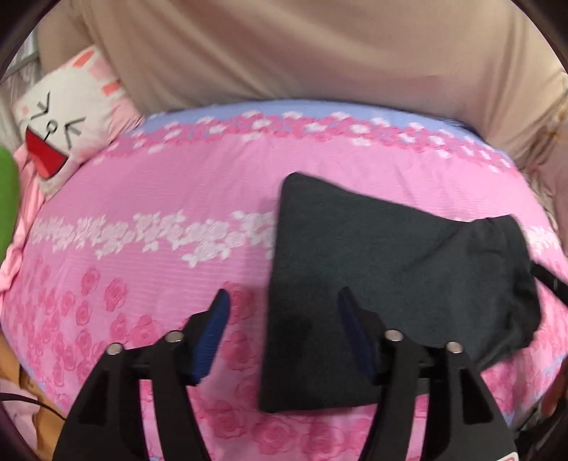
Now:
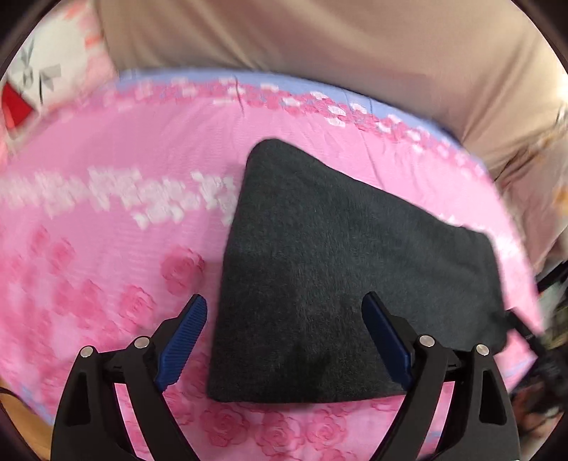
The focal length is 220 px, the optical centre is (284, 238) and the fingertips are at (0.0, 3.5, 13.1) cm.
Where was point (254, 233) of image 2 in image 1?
[287, 264]
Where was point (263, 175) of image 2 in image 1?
[291, 209]
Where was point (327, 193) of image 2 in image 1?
[350, 219]
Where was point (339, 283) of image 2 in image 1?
[366, 300]
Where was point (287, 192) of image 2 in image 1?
[314, 222]
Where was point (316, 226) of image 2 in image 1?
[342, 251]
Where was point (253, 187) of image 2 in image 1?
[283, 222]
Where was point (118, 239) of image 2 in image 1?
[169, 277]
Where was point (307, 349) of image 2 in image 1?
[343, 360]
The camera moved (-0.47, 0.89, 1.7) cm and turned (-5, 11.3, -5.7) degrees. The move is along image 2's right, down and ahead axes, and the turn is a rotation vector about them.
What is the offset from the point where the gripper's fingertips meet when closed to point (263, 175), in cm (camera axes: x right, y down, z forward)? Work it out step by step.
Match in image 1: (291, 209)
Lens distortion: too large to triangulate
Depth: about 17.3 cm
Right of the camera: about -1.8 cm
Down from the camera: about -5.1 cm
From the fingertips = (right, down, depth) - fingertips = (-1.8, -5.1, 17.3) - (0.0, 3.5, 13.1) = (-1.8, -8.6, 4.2) cm
Between the fingers? no
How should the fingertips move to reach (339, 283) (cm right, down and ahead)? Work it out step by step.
Match in image 1: (366, 300)
Lens distortion: too large to triangulate
Depth: about 14.3 cm
Right of the camera = (x - centre x) * depth / focal length = (339 - 284) * 14.3 / 220 = 3.6 cm
Down from the camera = (y - centre y) * depth / focal length = (283 - 238) * 14.3 / 220 = 2.9 cm
From the fingertips = (right, down, depth) - fingertips = (3.6, 2.9, 14.3) - (0.0, 3.5, 13.1) = (3.6, -0.6, 1.2) cm
Between the fingers? maybe
